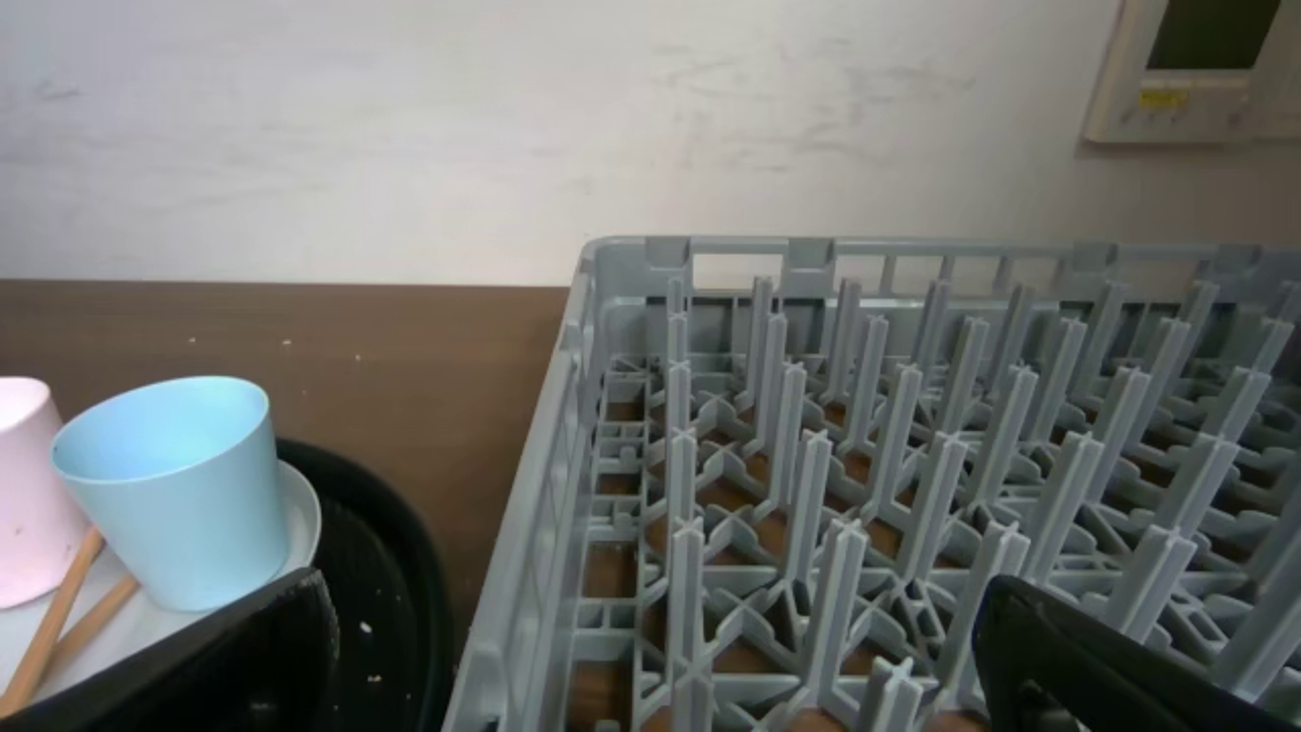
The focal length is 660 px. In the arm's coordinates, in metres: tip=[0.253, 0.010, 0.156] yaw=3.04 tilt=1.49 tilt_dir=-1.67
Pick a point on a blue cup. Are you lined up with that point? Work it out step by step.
Blue cup: at (183, 446)
Going straight down, the gripper lands: below the image
Gap right in the image: about -0.215 m
Gap up in the image: about 0.180 m
Image right, in the arm's axes = (cos(yaw), sin(yaw)) = (cos(3.04), sin(3.04)) = (-0.995, 0.101)
Image up, in the arm's axes = (-sin(yaw), cos(yaw)) = (-0.101, -0.995)
Move = gap right * image right + gap up * image up = -0.215 * (-0.995, 0.101) + 0.180 * (-0.101, -0.995) = (0.196, -0.201) m
Goal = tip + move = (0.253, 0.010) + (0.196, -0.201) = (0.449, -0.191) m
Length of the move = sqrt(0.196^2 + (-0.201)^2) = 0.281 m
Lined up (within 0.02 m)? 0.281 >= 0.02, so no
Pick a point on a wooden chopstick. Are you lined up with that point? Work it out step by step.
Wooden chopstick: at (47, 637)
Going straight down, the gripper lands: below the image
Gap right in the image: about -0.228 m
Gap up in the image: about 0.099 m
Image right, in the arm's axes = (cos(yaw), sin(yaw)) = (cos(3.04), sin(3.04)) = (-0.995, 0.101)
Image up, in the arm's axes = (-sin(yaw), cos(yaw)) = (-0.101, -0.995)
Move = gap right * image right + gap up * image up = -0.228 * (-0.995, 0.101) + 0.099 * (-0.101, -0.995) = (0.217, -0.122) m
Goal = tip + move = (0.253, 0.010) + (0.217, -0.122) = (0.470, -0.112) m
Length of the move = sqrt(0.217^2 + (-0.122)^2) = 0.249 m
Lined up (within 0.02 m)? 0.249 >= 0.02, so no
